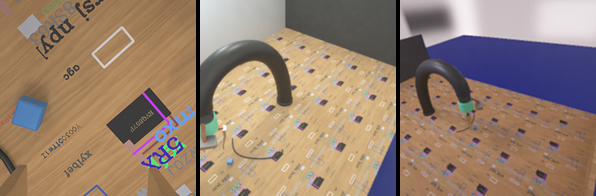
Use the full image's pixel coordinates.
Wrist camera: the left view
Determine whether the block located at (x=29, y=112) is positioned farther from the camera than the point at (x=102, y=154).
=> No.
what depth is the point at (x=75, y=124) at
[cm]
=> 21.8cm.
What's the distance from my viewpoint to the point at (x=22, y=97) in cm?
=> 20.0cm.
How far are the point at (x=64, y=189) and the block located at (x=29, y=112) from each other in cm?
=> 8.6cm.
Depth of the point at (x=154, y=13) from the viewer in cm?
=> 20.6cm.
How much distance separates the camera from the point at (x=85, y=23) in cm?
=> 20.4cm.
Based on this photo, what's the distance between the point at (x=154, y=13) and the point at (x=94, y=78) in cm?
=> 7.5cm.
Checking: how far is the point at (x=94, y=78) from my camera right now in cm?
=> 21.2cm.
